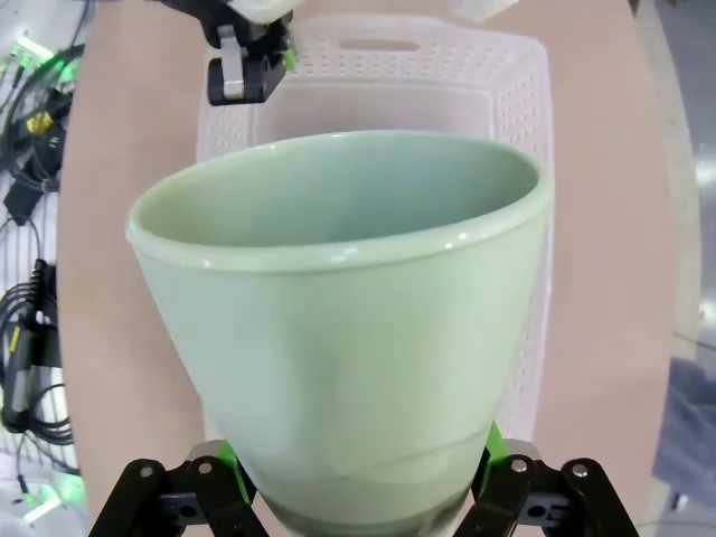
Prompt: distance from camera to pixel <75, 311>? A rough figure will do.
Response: 31 cm

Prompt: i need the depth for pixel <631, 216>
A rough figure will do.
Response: 31 cm

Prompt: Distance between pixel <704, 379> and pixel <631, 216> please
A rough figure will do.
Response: 86 cm

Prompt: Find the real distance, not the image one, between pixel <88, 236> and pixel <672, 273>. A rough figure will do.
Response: 54 cm

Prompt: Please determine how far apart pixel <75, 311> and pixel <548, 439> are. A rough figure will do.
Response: 44 cm

